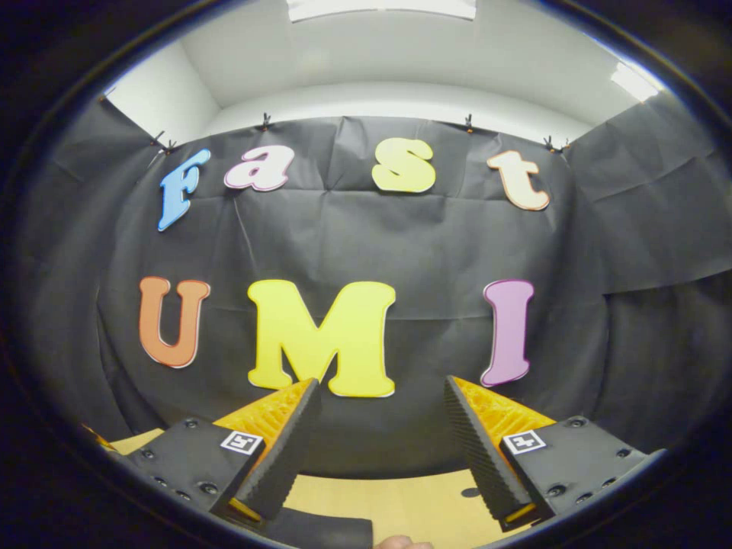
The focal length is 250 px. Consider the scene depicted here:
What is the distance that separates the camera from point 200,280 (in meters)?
0.576

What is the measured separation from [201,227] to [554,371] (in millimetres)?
1206

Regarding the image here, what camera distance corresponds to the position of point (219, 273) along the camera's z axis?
57.7 centimetres

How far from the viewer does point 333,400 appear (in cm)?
49.7

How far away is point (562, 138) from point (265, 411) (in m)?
1.526

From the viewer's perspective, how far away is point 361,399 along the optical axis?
1.642 ft

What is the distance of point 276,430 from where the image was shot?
0.264 ft

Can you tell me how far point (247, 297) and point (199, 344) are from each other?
0.224 meters

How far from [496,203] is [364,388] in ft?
2.365

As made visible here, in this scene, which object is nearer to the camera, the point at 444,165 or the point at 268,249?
the point at 268,249

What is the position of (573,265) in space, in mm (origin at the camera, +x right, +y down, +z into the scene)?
(693, -40, 606)

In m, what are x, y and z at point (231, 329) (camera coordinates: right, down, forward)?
(-0.341, 0.152, 0.536)

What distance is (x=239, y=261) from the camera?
576 millimetres

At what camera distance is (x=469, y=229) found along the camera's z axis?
647mm

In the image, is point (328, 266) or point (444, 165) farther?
point (444, 165)

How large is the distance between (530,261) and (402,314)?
0.419m

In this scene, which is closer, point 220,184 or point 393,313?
point 393,313

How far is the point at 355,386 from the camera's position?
1.649ft

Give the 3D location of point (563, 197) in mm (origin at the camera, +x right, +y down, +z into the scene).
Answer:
(749, -348, 666)

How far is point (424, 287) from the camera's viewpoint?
1.901ft

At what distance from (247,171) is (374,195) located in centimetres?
42.6
